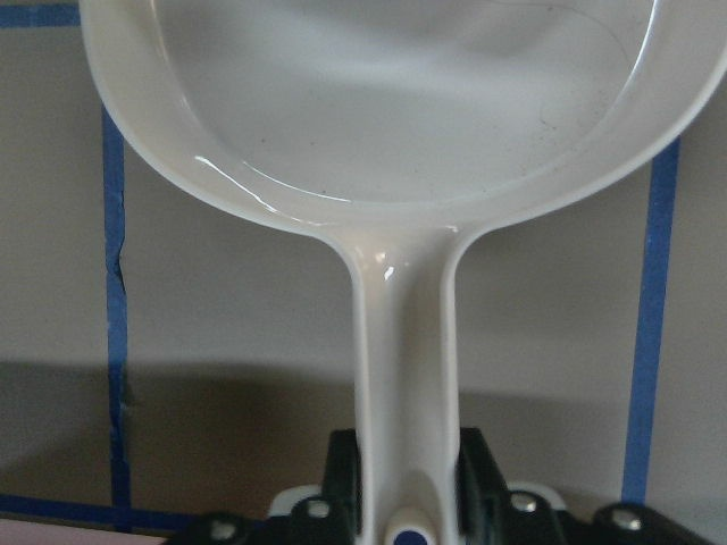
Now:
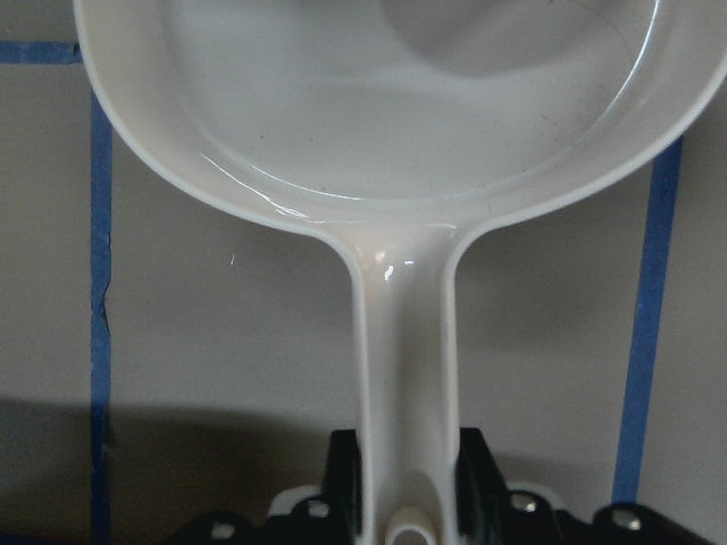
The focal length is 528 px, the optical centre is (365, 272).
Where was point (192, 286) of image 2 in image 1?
[206, 241]
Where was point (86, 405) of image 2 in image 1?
[104, 365]
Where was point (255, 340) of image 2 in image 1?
[270, 292]
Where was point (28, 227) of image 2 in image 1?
[41, 189]
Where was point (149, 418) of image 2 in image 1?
[166, 375]
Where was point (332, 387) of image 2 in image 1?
[348, 336]
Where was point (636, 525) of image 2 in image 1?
on the gripper
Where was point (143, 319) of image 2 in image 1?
[158, 276]
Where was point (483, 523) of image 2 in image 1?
on the gripper
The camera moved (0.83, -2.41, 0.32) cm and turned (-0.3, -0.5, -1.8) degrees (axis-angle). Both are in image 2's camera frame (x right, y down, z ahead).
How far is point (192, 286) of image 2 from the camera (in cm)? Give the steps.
Same point in image 1: (206, 241)
Lens distortion: small
With the camera's turn undone = (206, 241) rotated by (0.3, 0.5, 1.8) degrees = (212, 233)
Disparity in y = 233 - 286 = -53 px
Pixels from centre = 233 - 272 = -39 px
Depth = (focal length · move down - pixels from centre · move ahead) / disparity = (528 · (-2.41) - (-39) · 0.32) / (-53) = (-1272.48 - (-12.48)) / (-53) = -1260 / (-53) = 23.8 cm
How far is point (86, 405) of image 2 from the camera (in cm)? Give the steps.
Same point in image 1: (104, 365)
Lens distortion: small
With the camera's turn undone = (104, 365) rotated by (0.3, 0.5, 1.8) degrees = (107, 354)
Disparity in y = 354 - 405 = -51 px
Pixels from centre = 354 - 272 = 82 px
Depth = (focal length · move down - pixels from centre · move ahead) / disparity = (528 · (-2.41) - 82 · 0.32) / (-51) = (-1272.48 - 26.24) / (-51) = -1298.72 / (-51) = 25.5 cm
